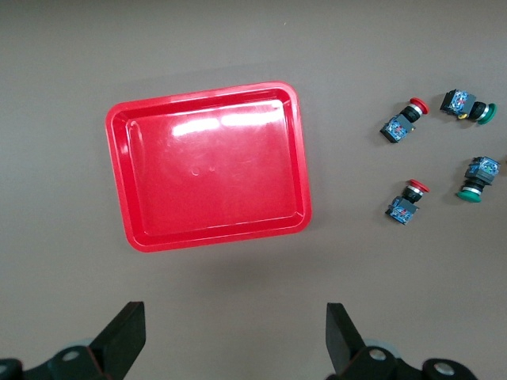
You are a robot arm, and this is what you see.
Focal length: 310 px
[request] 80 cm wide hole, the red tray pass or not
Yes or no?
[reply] yes
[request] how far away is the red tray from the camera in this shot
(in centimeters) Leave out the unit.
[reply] 55.4
